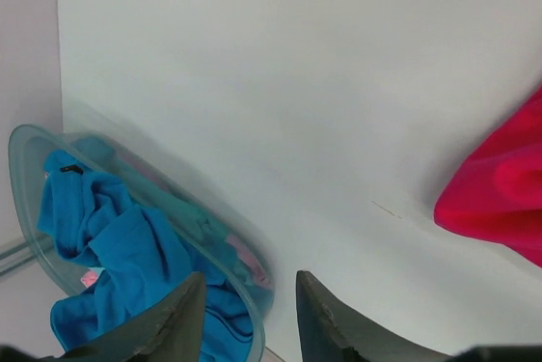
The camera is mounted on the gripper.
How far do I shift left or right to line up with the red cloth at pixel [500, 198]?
14 centimetres to the right
